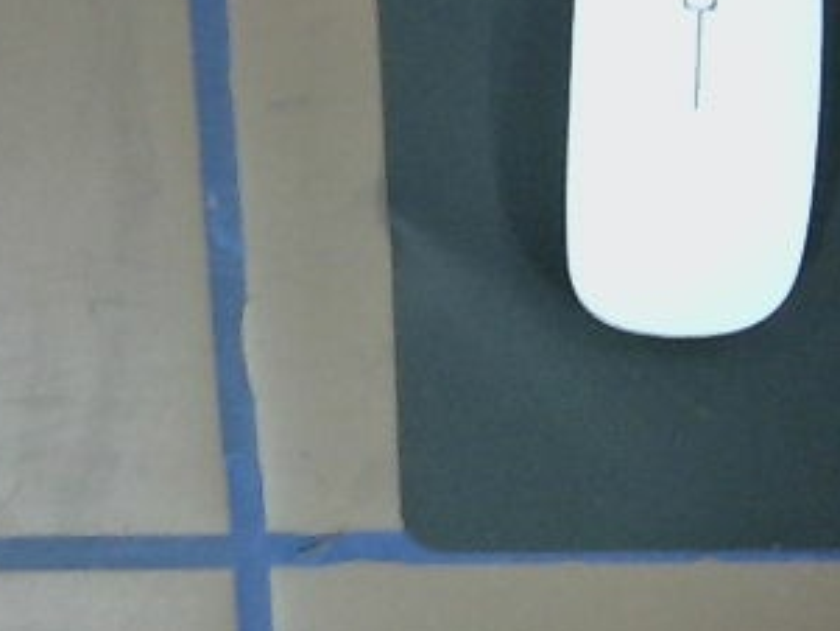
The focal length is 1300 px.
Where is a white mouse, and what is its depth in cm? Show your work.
Location: (693, 87)
Opposite edges: (569, 96), (817, 107)
Size in the image = √((817 − 569)² + (107 − 96)²) = 248 px
Real size ≈ 5.8 cm
Distance from the camera = focal length × real size ÷ size in the image = 1300 × 5.8 ÷ 248 = 30.4 cm
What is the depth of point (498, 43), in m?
0.326
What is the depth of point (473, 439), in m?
0.343
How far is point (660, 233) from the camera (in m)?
0.310
